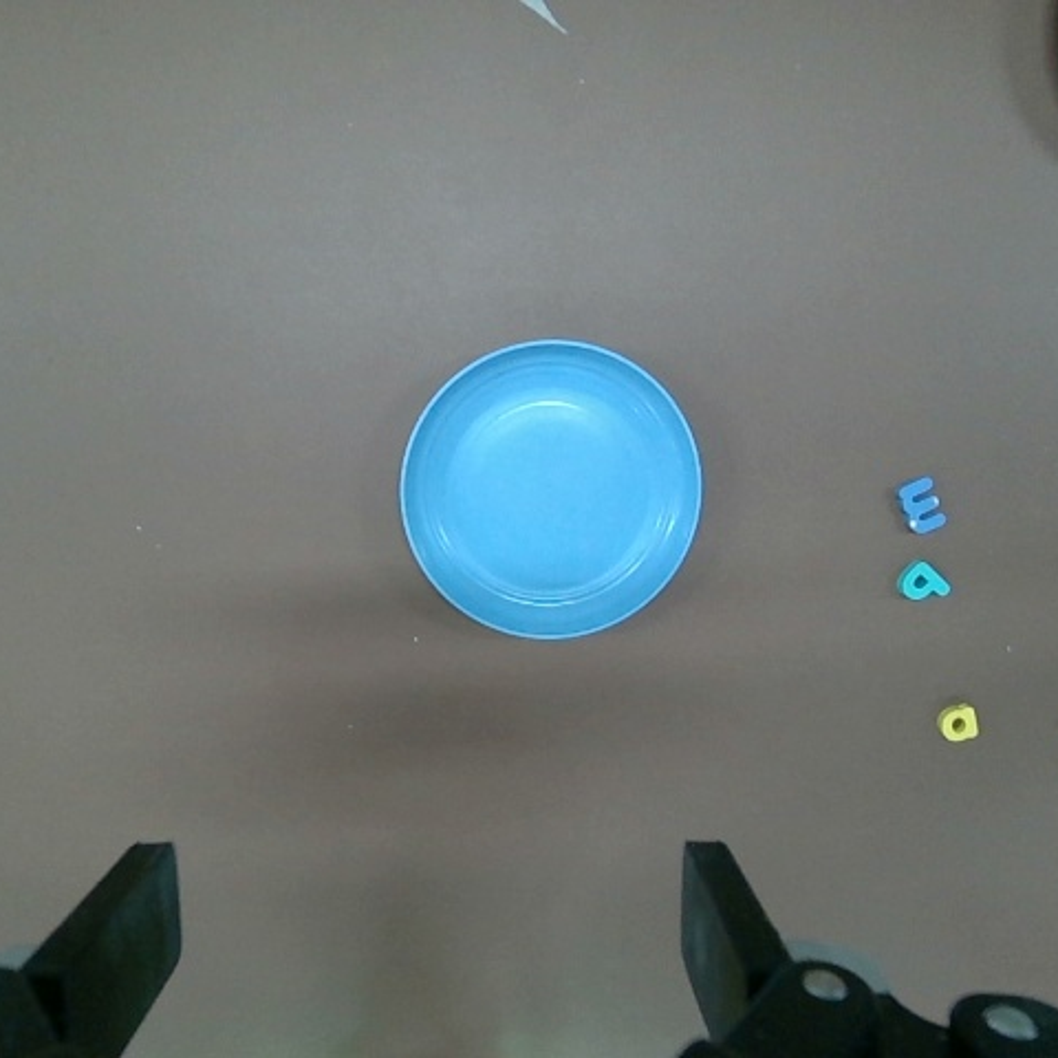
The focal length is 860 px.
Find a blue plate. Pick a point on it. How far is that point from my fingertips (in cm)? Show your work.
Where the fingertips would meet: pixel (433, 861), depth: about 16.4 cm
Blue plate: pixel (552, 463), depth: about 57.7 cm
Ahead = object depth - fingertip depth = 57.7 - 16.4 = 41.3 cm
Right of the fingertips: about 5.4 cm
Down from the fingertips: about -11.3 cm
Distance = sqrt(ahead^2 + right^2 + down^2) = sqrt(41.3^2 + 5.4^2 + (-11.3)^2) = 43.2 cm
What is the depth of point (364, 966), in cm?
64.6
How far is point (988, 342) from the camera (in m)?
0.569
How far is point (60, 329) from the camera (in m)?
0.565
